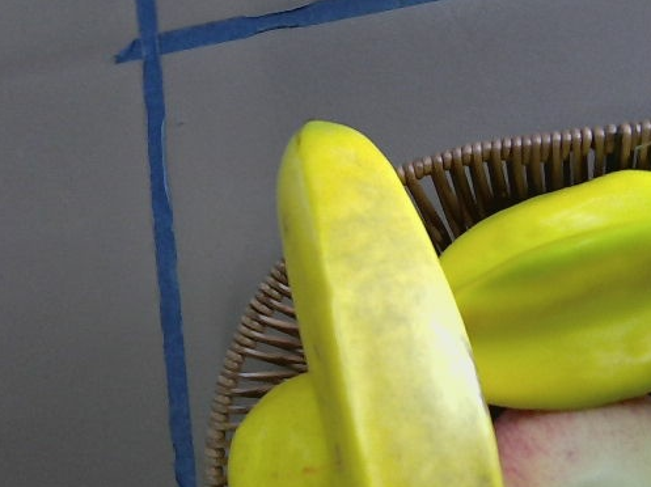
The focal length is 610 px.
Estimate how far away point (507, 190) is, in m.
0.21
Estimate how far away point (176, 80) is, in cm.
27.1
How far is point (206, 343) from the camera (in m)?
0.26
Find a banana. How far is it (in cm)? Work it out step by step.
Location: (385, 342)
Edge pixels: (310, 373), (466, 339)
Size in the image = sqrt((466 - 310)**2 + (373 - 339)**2) = 160 px
Physical size ~ 3.7 cm
Depth = focal length * physical size / size in the image = 610 * 3.7 / 160 = 14.1 cm
